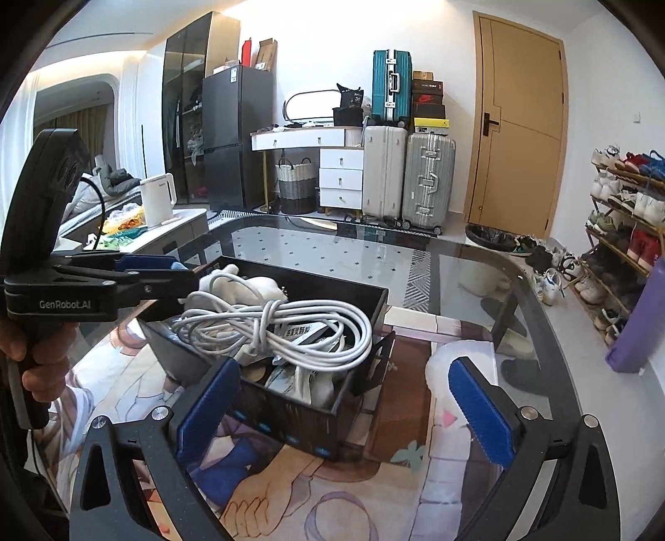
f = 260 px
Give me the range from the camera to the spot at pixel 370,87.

Around 150.9 centimetres

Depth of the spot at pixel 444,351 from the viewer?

Around 24.1 centimetres

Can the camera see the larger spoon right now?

Nope

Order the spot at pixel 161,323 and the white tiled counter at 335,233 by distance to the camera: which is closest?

I don't see any white tiled counter in this image.

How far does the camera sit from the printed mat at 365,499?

Around 12.3 centimetres

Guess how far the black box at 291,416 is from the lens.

Around 12.3 centimetres

